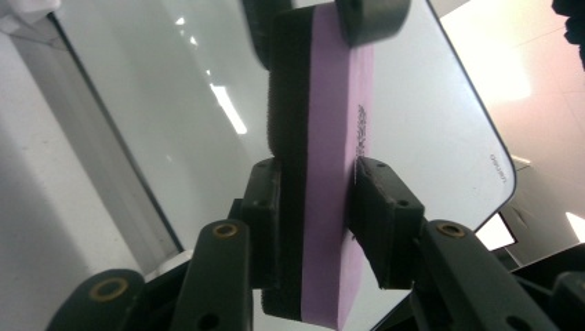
Operator: Who's farther from the camera here, the eraser at (320, 159) or point (410, 122)?
Robot: Point (410, 122)
Operator: Depth to point (500, 179), please.
Robot: 11.4 in
Operator: Say the depth of point (513, 170).
Robot: 11.8 in
Operator: If you measured straight from the eraser at (320, 159) to point (400, 51) with a ruler, what would you get?
Robot: 8.8 in
Operator: Depth to point (322, 257), please.
Robot: 3.7 in
Operator: Along the viewing direction, how far away is point (400, 51)?
Robot: 10.6 in
Operator: How far does the camera sit from point (116, 44)?
Robot: 7.2 in
